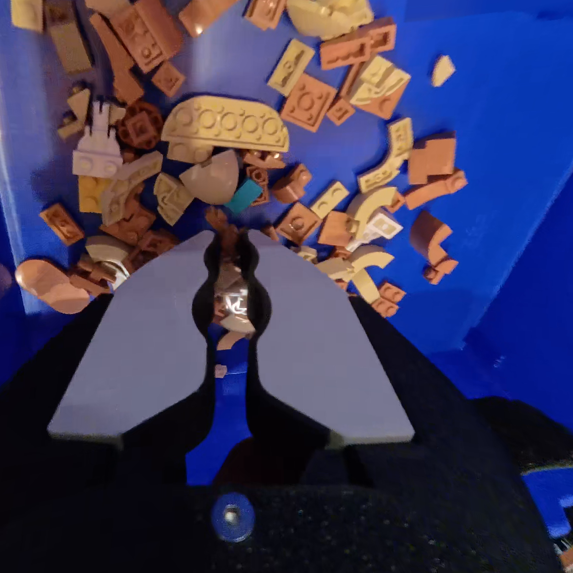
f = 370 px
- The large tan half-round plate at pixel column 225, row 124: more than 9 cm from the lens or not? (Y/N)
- Y
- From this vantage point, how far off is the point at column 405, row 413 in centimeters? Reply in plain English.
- About 7.3 cm.
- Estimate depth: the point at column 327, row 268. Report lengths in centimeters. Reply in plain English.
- It's about 18.2 cm away.
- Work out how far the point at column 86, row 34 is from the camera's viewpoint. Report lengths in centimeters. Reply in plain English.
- Estimated at 10.0 cm.
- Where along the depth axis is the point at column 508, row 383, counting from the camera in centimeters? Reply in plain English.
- The camera is 25.0 cm from the point at column 508, row 383.
